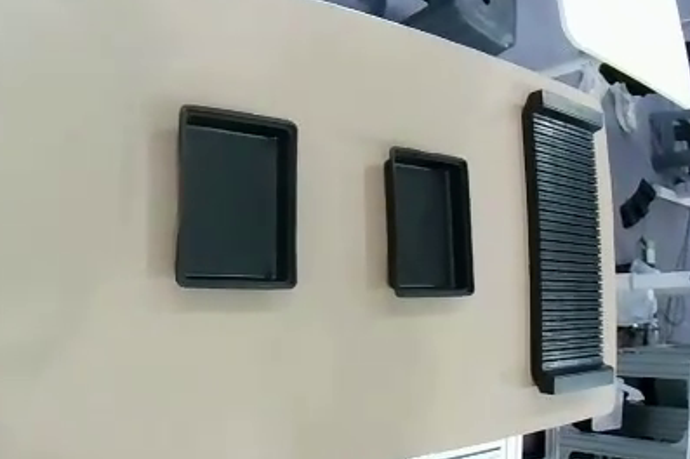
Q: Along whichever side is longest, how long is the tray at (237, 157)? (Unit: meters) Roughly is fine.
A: Looks like 0.19 meters.
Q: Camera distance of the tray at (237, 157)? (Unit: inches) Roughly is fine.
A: Somewhere near 27 inches.
